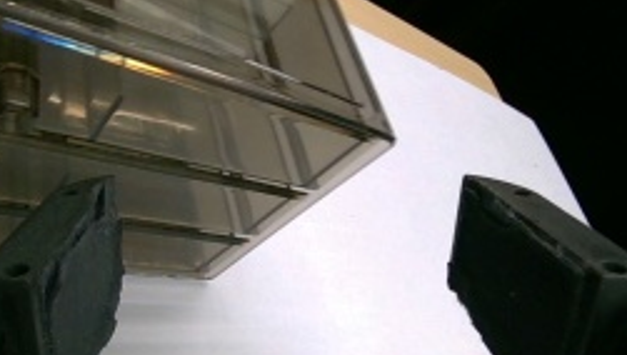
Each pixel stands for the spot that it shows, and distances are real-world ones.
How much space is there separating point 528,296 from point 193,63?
81 mm

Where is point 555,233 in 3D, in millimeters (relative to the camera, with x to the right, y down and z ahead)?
(36, 9, 85)

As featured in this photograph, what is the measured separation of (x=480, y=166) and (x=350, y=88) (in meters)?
0.349

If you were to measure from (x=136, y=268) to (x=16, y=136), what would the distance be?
8.8cm

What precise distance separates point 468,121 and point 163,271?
38.5cm

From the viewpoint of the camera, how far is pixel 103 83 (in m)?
0.116

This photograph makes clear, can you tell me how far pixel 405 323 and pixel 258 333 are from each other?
10.6cm

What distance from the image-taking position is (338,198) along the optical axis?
0.319 meters

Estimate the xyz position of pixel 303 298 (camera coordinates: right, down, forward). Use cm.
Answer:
(-0.5, 5.7, 25.5)

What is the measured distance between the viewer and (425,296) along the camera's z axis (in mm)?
329

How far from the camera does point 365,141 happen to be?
0.161 meters

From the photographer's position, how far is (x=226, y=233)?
191mm

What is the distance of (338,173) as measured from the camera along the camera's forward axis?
0.566 feet

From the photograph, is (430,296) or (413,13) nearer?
(430,296)

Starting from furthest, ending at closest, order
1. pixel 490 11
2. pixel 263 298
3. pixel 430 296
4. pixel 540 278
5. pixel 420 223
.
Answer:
pixel 490 11
pixel 420 223
pixel 430 296
pixel 263 298
pixel 540 278

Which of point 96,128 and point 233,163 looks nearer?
point 96,128

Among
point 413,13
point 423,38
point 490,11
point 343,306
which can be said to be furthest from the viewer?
point 413,13

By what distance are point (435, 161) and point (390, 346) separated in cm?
18.7

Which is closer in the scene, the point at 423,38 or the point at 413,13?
the point at 423,38

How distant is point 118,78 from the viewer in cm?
11.6

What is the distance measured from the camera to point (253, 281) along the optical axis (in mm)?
239

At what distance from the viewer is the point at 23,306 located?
0.064 meters

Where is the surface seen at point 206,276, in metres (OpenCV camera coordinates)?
(-0.044, 0.040, 0.216)
